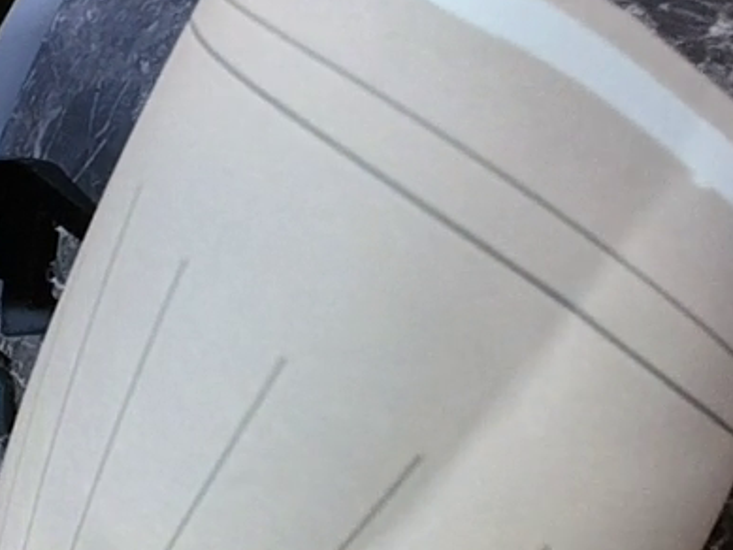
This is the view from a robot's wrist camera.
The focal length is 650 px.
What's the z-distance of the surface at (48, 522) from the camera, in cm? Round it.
It's about 7cm away.
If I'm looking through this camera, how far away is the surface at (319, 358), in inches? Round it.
The camera is 2in from the surface at (319, 358).
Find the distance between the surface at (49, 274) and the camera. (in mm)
Roughly 219mm from the viewpoint.
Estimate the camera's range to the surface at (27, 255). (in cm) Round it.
21cm from the camera.
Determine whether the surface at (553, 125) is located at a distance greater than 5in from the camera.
no
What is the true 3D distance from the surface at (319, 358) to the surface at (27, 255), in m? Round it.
Around 0.19m, point to point.
